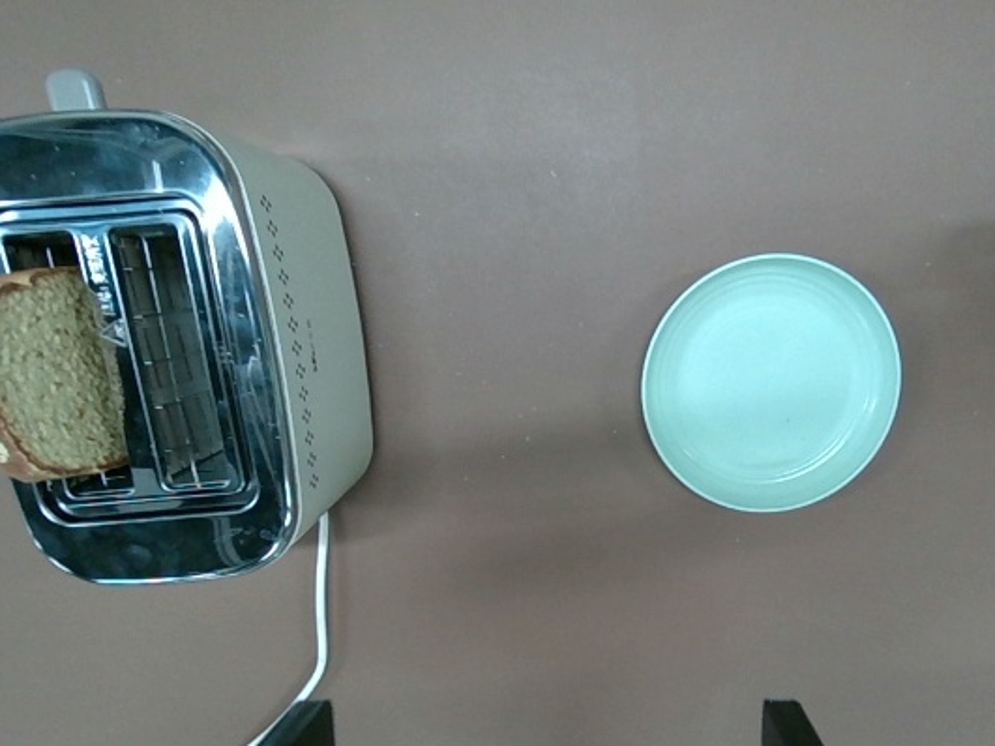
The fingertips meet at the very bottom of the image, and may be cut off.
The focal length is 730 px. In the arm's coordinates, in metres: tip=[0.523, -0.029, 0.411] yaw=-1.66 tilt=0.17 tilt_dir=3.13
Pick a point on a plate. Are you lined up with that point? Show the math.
Plate: pixel (771, 381)
Going straight down, the gripper lands at: (575, 382)
Gap right in the image ≈ 0.153 m
Gap up in the image ≈ -0.001 m
Image right, in the arm's axes = (cos(yaw), sin(yaw)) = (cos(-1.66), sin(-1.66)) = (-0.089, -0.996)
Image up, in the arm's axes = (-sin(yaw), cos(yaw)) = (0.996, -0.089)
Move = gap right × image right + gap up × image up = 0.153 × (-0.089, -0.996) + (-0.001) × (0.996, -0.089) = (-0.015, -0.152) m
Target = tip + move = (0.523, -0.029) + (-0.015, -0.152) = (0.508, -0.181) m
Distance to move = √((-0.015)² + (-0.152)²) = 0.153 m
Lined up (within 0.02 m)? 0.153 ≥ 0.02, so no
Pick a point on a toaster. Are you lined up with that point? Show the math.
Toaster: pixel (205, 237)
Going straight down, the gripper lands at: (575, 382)
Gap right in the image ≈ -0.183 m
Gap up in the image ≈ 0.111 m
Image right, in the arm's axes = (cos(yaw), sin(yaw)) = (cos(-1.66), sin(-1.66)) = (-0.089, -0.996)
Image up, in the arm's axes = (-sin(yaw), cos(yaw)) = (0.996, -0.089)
Move = gap right × image right + gap up × image up = -0.183 × (-0.089, -0.996) + 0.111 × (0.996, -0.089) = (0.127, 0.172) m
Target = tip + move = (0.523, -0.029) + (0.127, 0.172) = (0.650, 0.143) m
Distance to move = √(0.127² + 0.172²) = 0.214 m
Lined up (within 0.02 m)? 0.214 ≥ 0.02, so no
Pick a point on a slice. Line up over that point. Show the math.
Slice: pixel (55, 377)
Going straight down, the gripper lands at: (575, 382)
Gap right in the image ≈ -0.262 m
Gap up in the image ≈ 0.044 m
Image right, in the arm's axes = (cos(yaw), sin(yaw)) = (cos(-1.66), sin(-1.66)) = (-0.089, -0.996)
Image up, in the arm's axes = (-sin(yaw), cos(yaw)) = (0.996, -0.089)
Move = gap right × image right + gap up × image up = -0.262 × (-0.089, -0.996) + 0.044 × (0.996, -0.089) = (0.067, 0.257) m
Target = tip + move = (0.523, -0.029) + (0.067, 0.257) = (0.590, 0.228) m
Distance to move = √(0.067² + 0.257²) = 0.266 m
Lined up already (within 0.02 m)? 0.266 ≥ 0.02, so no
